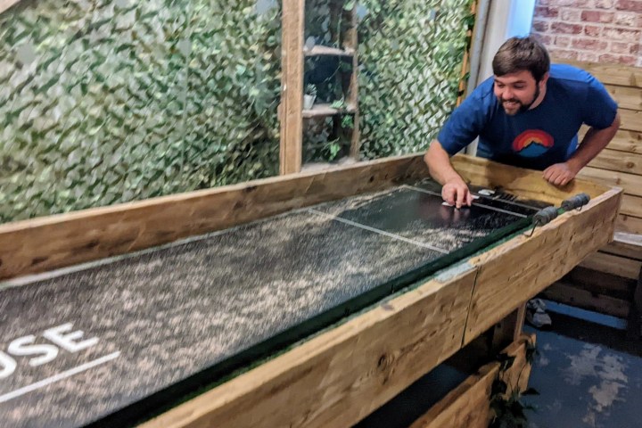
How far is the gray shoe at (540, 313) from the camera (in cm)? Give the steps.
Edge pixels: (539, 298), (539, 329)
True span across the view ~ 16.5 cm
Span in pixels = 329 - 298 = 31 px
Focal length ~ 580 px
Distance from the camera = focal length * true span / span in pixels = 580 * 16.5 / 31 = 308.7 cm
